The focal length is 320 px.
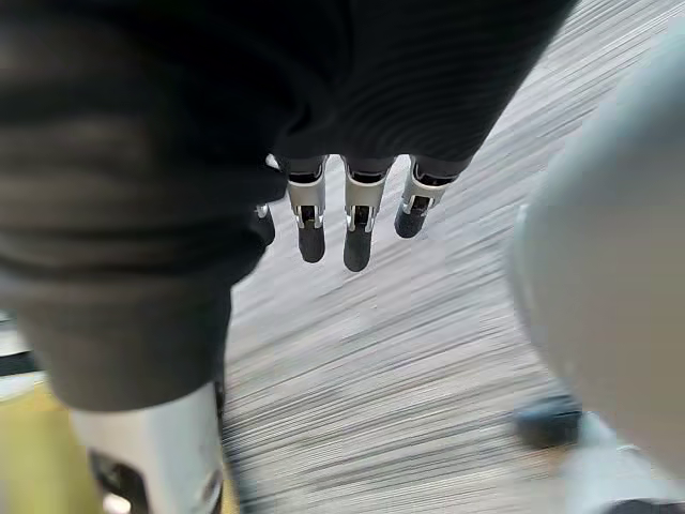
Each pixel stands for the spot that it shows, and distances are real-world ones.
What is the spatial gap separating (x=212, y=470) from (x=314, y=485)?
0.719m

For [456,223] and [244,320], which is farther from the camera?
[244,320]

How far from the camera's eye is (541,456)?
487 mm

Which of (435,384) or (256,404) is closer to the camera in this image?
(435,384)

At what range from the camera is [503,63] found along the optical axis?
0.049m

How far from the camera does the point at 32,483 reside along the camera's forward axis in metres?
0.431

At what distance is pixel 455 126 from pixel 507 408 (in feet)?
1.873

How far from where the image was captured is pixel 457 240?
549mm

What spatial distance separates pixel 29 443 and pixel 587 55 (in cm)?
97.4

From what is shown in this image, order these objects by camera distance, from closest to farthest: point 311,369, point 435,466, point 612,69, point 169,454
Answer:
point 169,454 → point 612,69 → point 435,466 → point 311,369

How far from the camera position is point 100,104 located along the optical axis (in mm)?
36

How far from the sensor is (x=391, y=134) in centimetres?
6.5

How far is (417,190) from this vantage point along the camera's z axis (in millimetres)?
121

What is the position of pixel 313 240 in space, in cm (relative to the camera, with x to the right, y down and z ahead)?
(-0.9, -1.4, 16.1)

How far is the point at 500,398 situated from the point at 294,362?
0.395 metres

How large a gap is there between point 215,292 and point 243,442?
0.830 m

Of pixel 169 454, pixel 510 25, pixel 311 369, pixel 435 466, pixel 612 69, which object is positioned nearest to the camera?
pixel 510 25

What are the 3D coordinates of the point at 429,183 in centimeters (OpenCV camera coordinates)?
(3.4, -2.9, 11.2)

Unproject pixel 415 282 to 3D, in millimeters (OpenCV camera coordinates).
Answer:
(152, 24, 583)

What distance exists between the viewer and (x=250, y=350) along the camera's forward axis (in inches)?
29.81

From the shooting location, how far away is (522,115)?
50.9 centimetres

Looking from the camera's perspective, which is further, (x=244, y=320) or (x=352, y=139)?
(x=244, y=320)

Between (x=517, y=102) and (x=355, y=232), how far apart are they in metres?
0.512
